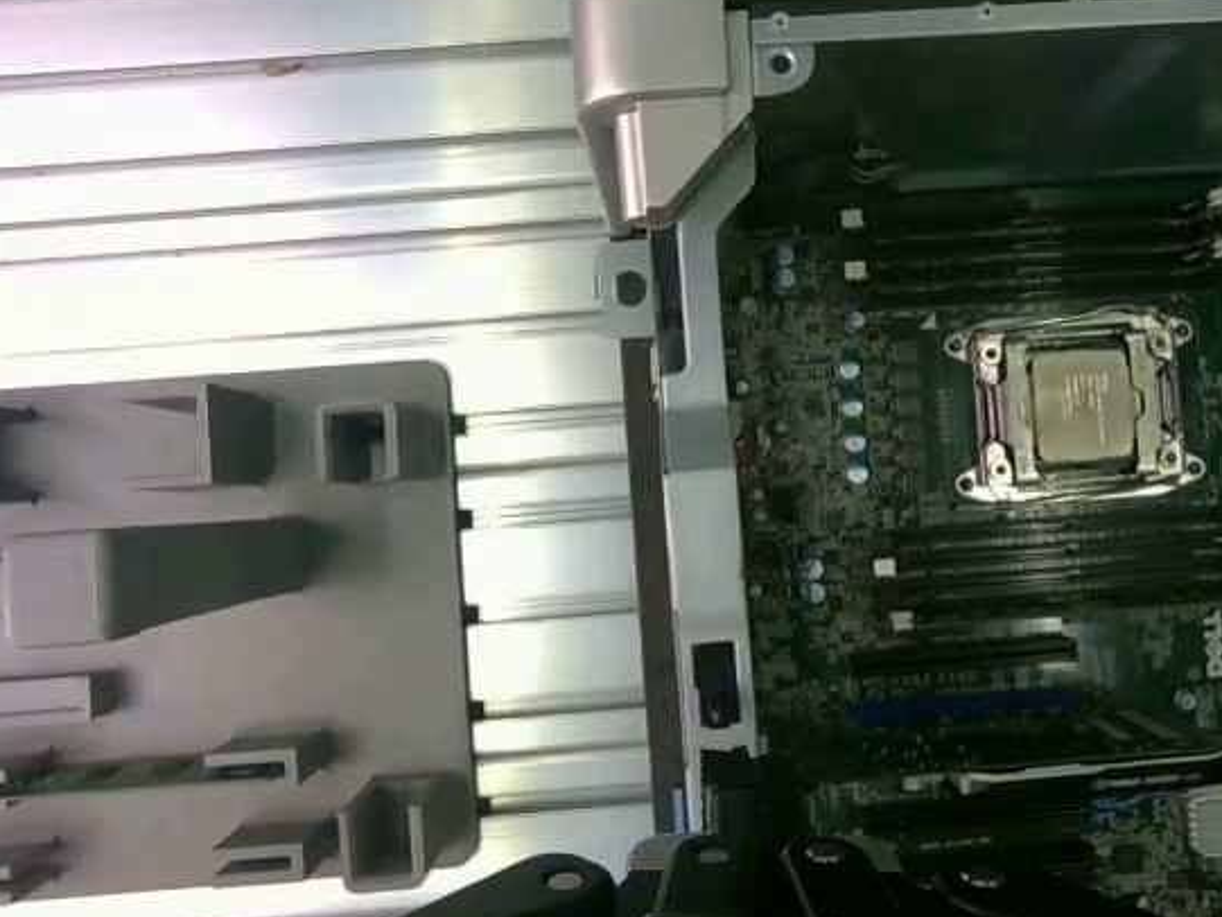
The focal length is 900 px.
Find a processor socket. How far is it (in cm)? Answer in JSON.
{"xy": [1078, 391], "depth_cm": 35.4}
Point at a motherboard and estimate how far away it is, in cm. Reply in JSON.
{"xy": [1078, 461], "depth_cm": 35.3}
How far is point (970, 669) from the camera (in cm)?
35.5
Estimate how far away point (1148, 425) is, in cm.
35.5
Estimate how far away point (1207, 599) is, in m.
0.356
